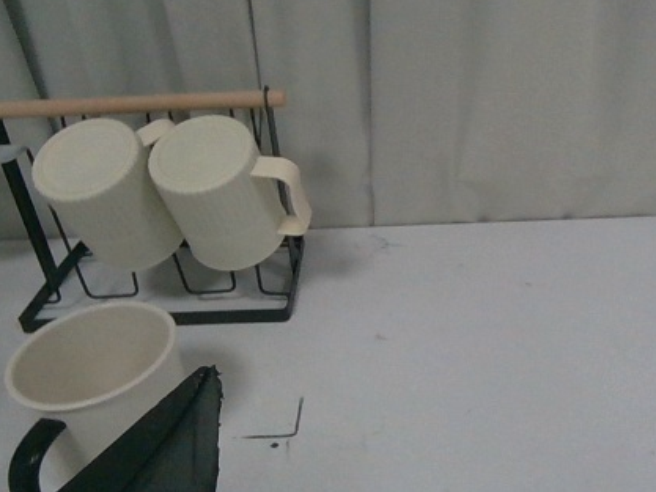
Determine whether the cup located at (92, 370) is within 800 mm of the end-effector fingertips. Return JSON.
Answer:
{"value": true}
